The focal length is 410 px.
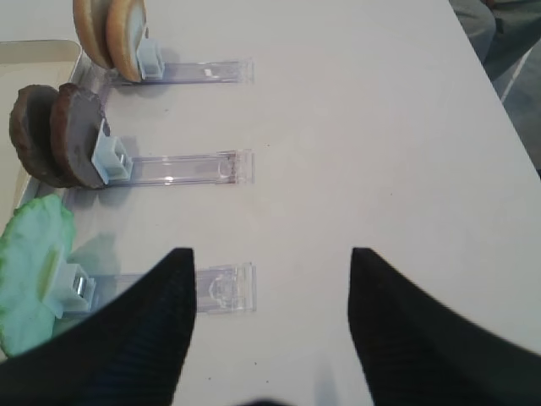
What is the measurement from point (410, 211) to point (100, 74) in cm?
36.0

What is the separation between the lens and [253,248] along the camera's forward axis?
1.138ft

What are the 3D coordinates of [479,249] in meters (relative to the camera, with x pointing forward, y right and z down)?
(0.353, 0.176, 0.051)

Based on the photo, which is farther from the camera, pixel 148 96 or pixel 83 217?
pixel 148 96

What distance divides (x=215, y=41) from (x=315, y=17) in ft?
0.45

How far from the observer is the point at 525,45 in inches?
37.98

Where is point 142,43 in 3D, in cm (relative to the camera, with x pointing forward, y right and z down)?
(42.7, -13.4, -15.1)

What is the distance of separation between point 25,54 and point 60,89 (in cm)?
21.3

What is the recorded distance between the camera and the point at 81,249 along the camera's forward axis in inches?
13.65

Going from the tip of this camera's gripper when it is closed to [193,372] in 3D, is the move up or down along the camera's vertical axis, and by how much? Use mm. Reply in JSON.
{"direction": "down", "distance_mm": 104}

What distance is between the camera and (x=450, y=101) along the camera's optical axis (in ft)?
1.50

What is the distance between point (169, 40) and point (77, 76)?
0.401ft

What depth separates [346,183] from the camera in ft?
1.27

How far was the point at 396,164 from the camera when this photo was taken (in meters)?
0.40

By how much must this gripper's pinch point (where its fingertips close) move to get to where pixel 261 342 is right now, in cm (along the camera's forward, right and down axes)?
(18.3, -0.8, 8.7)

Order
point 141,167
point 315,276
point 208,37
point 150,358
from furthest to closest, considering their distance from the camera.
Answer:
point 208,37, point 141,167, point 315,276, point 150,358

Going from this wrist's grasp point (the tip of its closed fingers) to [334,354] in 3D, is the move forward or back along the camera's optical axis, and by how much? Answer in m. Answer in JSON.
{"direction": "forward", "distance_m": 0.179}

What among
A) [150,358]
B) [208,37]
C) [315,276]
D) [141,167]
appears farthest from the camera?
[208,37]

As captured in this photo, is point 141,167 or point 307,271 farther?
point 141,167

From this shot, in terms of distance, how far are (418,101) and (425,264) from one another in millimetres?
198

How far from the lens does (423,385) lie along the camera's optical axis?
72 mm

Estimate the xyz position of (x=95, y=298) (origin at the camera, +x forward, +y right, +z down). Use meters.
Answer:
(0.320, -0.137, 0.083)

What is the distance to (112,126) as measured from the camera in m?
0.42

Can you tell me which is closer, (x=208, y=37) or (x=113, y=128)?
(x=113, y=128)

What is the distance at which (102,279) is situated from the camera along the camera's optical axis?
33.1 cm

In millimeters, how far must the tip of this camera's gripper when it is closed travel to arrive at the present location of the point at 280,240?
230

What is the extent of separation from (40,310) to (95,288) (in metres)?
0.05
